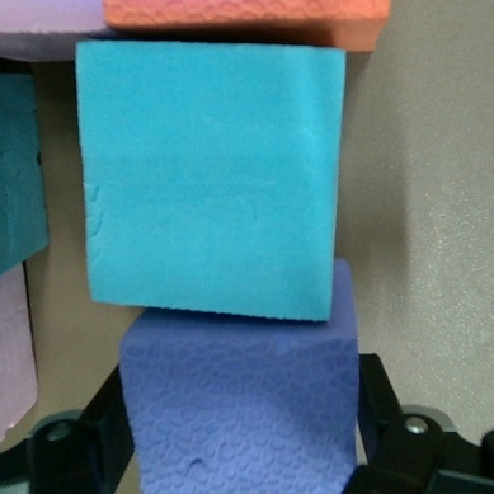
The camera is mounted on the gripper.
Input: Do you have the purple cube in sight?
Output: Yes
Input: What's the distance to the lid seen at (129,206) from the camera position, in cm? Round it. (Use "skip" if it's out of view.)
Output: skip
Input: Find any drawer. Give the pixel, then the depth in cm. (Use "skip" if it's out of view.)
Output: skip
